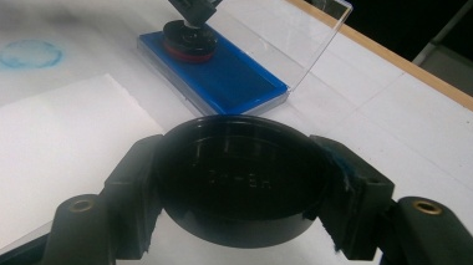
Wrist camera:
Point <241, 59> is 1.5 cm above the tabletop.
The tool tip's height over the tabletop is 7.2 cm.
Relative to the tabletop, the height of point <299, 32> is 5.3 cm.
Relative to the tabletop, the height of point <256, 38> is 0.0 cm.
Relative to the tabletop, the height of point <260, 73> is 1.5 cm.
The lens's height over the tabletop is 15.9 cm.
